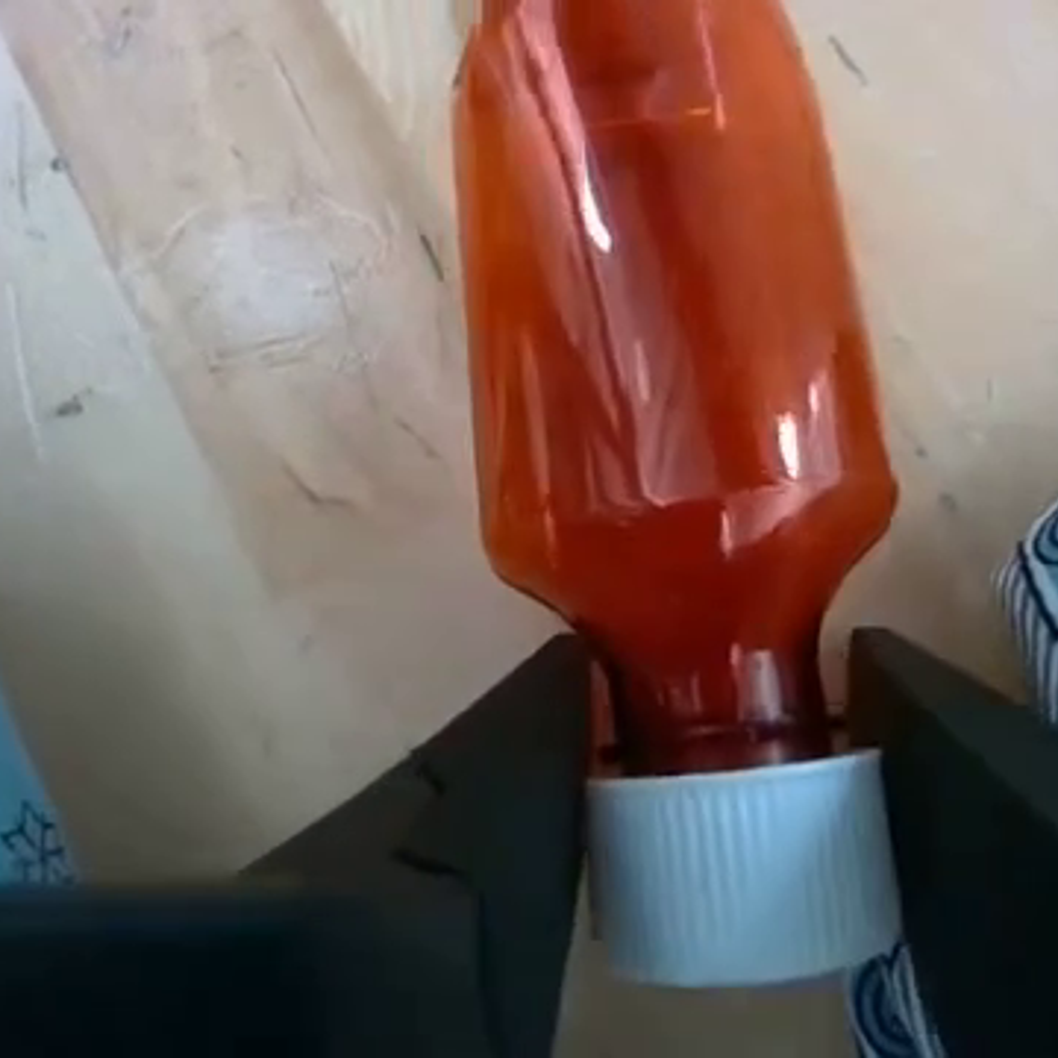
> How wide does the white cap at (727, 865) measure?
1.9 centimeters
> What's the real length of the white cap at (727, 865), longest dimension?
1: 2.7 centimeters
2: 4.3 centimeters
1: 2.7 centimeters
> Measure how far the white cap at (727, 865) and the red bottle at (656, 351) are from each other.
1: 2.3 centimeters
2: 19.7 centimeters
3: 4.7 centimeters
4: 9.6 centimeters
3: 4.7 centimeters
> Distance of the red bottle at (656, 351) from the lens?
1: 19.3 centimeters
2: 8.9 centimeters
2: 8.9 centimeters
